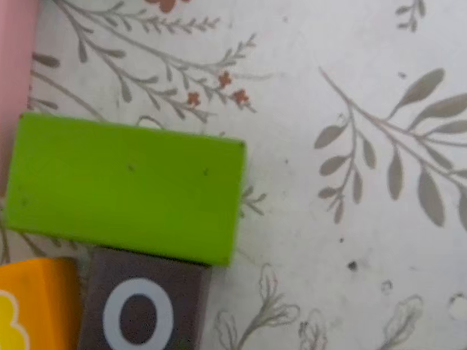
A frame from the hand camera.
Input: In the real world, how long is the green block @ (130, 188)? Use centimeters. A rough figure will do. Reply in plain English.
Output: Estimated 6 cm.
